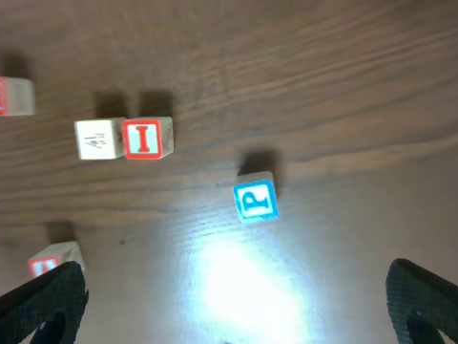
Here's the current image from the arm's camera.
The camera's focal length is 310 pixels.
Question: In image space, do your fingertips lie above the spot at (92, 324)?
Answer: yes

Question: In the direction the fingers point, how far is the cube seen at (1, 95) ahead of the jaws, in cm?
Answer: 17.1

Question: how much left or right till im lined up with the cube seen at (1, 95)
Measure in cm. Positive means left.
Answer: +18.1

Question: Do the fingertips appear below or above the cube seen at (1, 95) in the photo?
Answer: below

